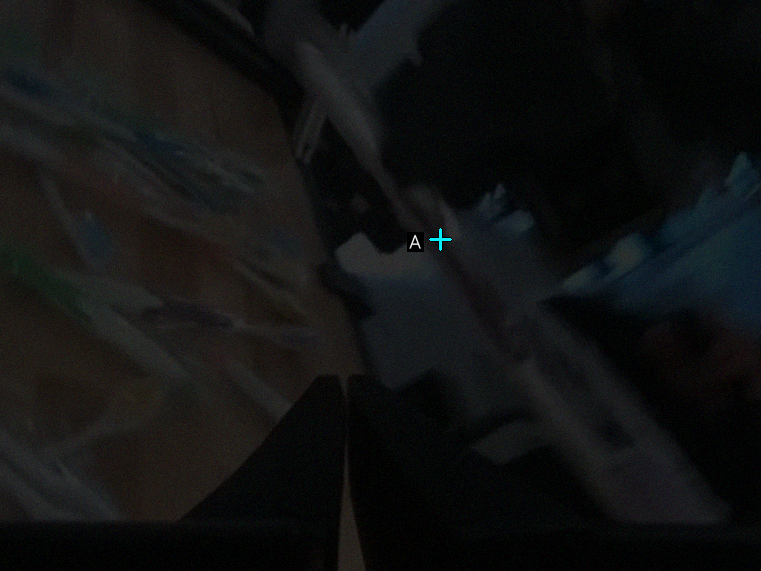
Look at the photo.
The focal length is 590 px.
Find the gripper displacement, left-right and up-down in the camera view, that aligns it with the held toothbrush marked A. 33 millimeters right and 11 millimeters up.
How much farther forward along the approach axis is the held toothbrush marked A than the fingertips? Roughly 78 millimeters.
